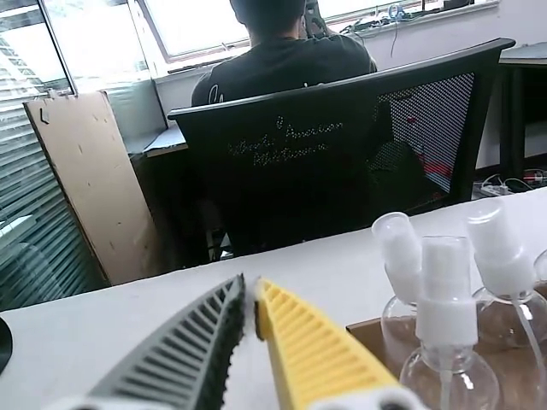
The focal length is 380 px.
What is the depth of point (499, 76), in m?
1.958
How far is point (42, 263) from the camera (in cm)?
98.5
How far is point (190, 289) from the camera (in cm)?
46.2
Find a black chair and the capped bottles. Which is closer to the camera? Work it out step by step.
Black chair: pixel (342, 163), depth ~ 59.9 cm
Capped bottles: pixel (449, 342), depth ~ 16.0 cm
Comparison: 16.0 < 59.9
Answer: capped bottles
